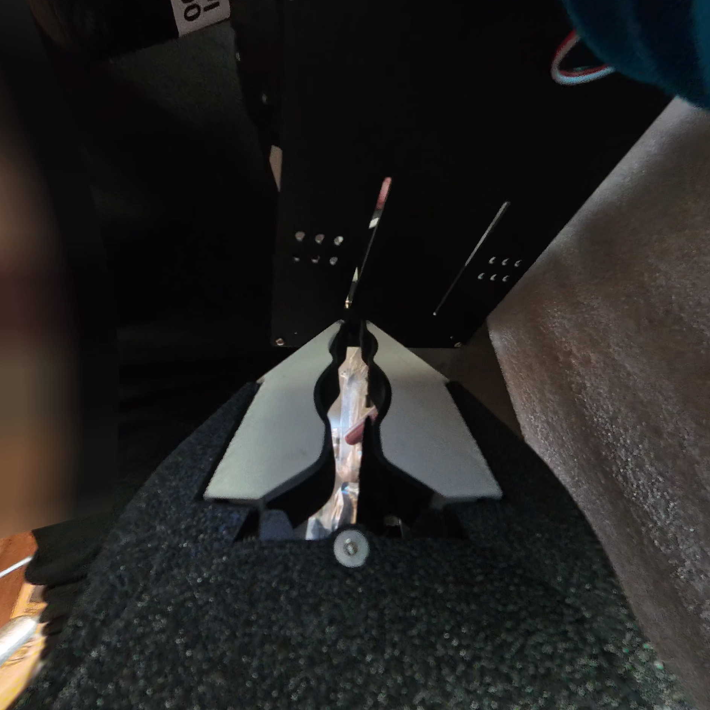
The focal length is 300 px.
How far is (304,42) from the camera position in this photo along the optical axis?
0.079 meters

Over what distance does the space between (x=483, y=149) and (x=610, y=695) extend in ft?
0.449

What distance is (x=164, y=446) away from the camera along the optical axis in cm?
29.2

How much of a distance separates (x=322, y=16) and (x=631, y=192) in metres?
0.126

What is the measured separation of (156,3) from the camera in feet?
0.429

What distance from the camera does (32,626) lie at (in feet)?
9.839

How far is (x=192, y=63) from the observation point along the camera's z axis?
7.17 inches

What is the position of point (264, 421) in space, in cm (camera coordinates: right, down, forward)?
(-2.4, 1.8, 8.1)

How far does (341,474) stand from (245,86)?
14.67 inches

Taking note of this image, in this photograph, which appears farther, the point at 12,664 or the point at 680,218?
the point at 12,664

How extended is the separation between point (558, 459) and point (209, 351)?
0.289 m

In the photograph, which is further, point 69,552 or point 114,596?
point 69,552

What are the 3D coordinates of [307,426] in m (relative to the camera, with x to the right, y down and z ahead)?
(-0.013, 0.019, 0.080)

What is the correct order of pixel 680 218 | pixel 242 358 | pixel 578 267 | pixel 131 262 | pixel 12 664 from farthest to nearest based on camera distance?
pixel 12 664 → pixel 242 358 → pixel 131 262 → pixel 578 267 → pixel 680 218

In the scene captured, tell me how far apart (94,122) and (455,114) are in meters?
0.217

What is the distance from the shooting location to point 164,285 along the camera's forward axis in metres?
0.246

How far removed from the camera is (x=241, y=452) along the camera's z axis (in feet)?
0.239

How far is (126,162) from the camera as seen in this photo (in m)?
0.198

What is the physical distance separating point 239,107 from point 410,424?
0.240 meters

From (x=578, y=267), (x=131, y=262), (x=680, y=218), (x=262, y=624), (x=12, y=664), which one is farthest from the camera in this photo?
(x=12, y=664)

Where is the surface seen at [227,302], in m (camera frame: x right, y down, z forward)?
(-0.116, -0.048, 0.276)

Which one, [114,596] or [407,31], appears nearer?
[114,596]

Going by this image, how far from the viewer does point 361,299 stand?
0.523ft
